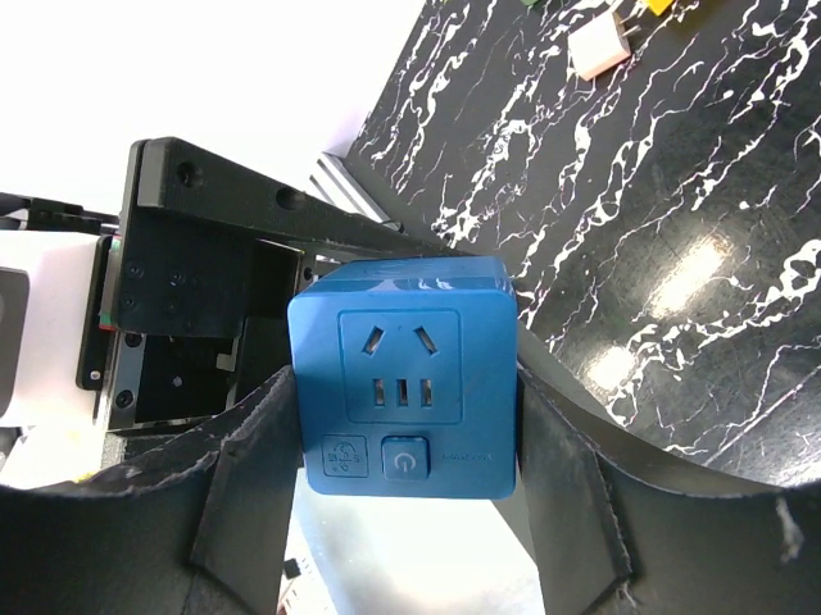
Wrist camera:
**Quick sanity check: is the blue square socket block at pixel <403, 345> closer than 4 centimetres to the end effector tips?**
Yes.

